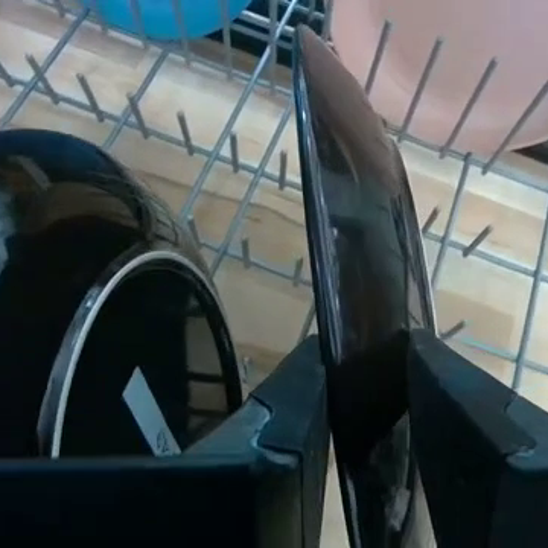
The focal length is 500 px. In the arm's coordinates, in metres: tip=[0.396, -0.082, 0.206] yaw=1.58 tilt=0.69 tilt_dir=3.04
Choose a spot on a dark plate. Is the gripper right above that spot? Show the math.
Dark plate: pixel (363, 306)
Spot straight below the gripper: (384, 354)
Gap right in the picture ≈ -0.006 m
Gap up in the picture ≈ 0.007 m
Picture right, in the arm's axes = (cos(yaw), sin(yaw)) = (cos(1.58), sin(1.58)) = (-0.009, 1.000)
Picture up, in the arm's axes = (-sin(yaw), cos(yaw)) = (-1.000, -0.009)
Move = gap right × picture right + gap up × picture up = -0.006 × (-0.009, 1.000) + 0.007 × (-1.000, -0.009) = (-0.007, -0.006) m
Target = tip + move = (0.396, -0.082) + (-0.007, -0.006) = (0.389, -0.088) m
Distance to move = √((-0.007)² + (-0.006)²) = 0.009 m
Lined up (within 0.02 m)? 0.009 < 0.02, so yes
